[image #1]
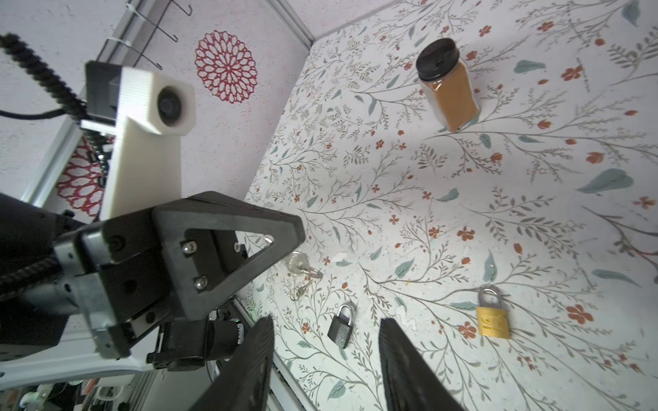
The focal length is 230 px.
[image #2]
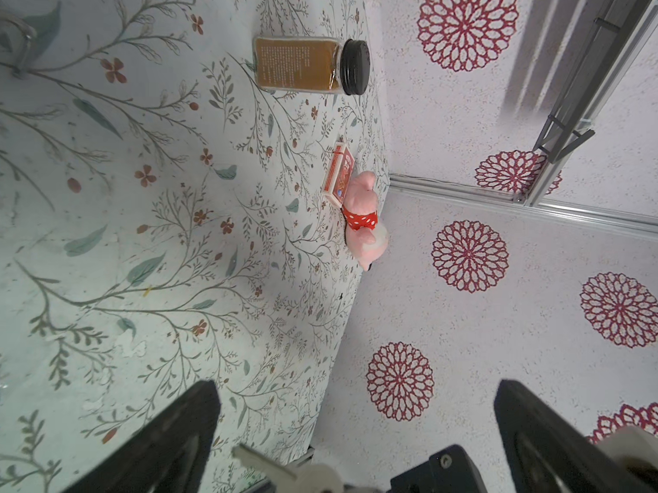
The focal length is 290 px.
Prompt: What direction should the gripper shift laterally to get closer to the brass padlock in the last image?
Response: left

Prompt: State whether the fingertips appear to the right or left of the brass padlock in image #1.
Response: left

